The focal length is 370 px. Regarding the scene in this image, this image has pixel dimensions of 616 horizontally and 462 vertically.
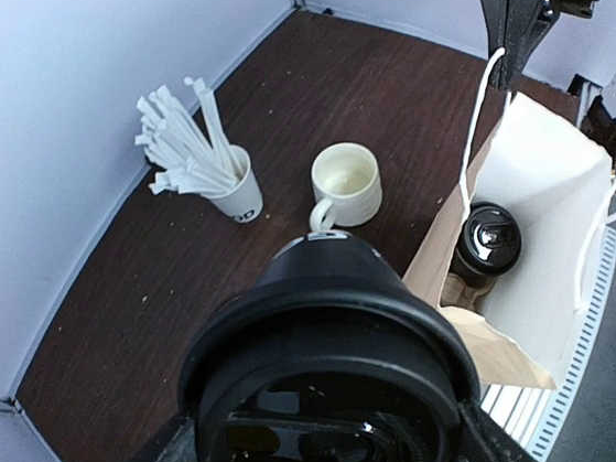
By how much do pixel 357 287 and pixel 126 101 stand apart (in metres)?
0.68

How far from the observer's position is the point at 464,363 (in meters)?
0.08

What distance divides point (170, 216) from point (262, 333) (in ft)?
1.97

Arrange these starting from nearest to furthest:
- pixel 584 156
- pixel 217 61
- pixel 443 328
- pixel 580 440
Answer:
1. pixel 443 328
2. pixel 584 156
3. pixel 580 440
4. pixel 217 61

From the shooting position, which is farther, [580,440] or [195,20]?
[195,20]

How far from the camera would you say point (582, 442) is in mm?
357

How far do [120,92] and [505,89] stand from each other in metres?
0.63

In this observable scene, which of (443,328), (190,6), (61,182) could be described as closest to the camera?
(443,328)

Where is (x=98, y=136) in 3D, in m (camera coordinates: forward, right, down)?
(0.589, -0.382, -0.171)

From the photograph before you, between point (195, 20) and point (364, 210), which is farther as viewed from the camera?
point (195, 20)

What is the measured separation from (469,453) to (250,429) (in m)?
0.05

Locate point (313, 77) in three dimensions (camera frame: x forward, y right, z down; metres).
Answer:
(0.709, 0.009, -0.310)

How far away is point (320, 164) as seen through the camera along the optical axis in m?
0.53

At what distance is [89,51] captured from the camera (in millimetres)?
496

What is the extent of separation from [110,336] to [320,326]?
61.2 centimetres

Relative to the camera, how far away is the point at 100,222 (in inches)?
26.27

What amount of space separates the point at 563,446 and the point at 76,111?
0.91 metres

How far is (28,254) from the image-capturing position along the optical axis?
544 mm

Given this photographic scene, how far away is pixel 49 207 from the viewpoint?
553mm

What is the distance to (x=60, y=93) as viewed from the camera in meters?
0.49

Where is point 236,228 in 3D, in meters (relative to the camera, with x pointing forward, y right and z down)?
(0.597, -0.117, -0.004)

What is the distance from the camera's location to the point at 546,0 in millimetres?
155

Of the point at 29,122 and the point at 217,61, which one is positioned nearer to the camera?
the point at 29,122
